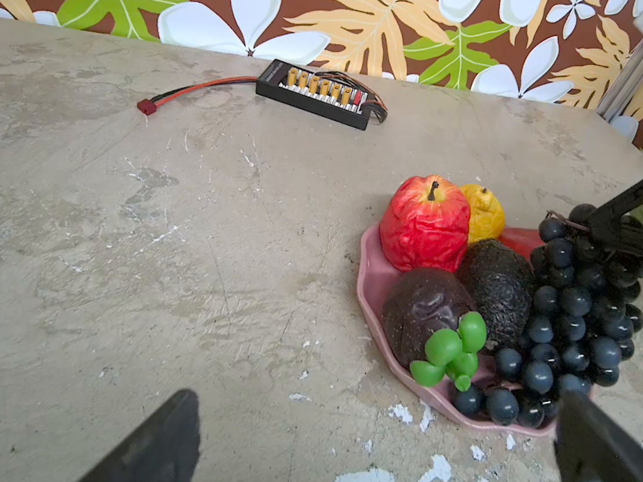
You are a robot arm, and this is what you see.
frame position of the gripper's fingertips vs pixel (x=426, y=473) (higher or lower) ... higher
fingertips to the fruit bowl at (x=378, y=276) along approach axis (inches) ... 7.1
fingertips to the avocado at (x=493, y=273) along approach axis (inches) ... 6.1
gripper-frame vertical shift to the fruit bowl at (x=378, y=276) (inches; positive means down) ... 4.0
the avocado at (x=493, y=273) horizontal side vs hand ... right
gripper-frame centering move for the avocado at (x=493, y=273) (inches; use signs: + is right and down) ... (3.2, 3.2)
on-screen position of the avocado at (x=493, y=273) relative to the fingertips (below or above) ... above
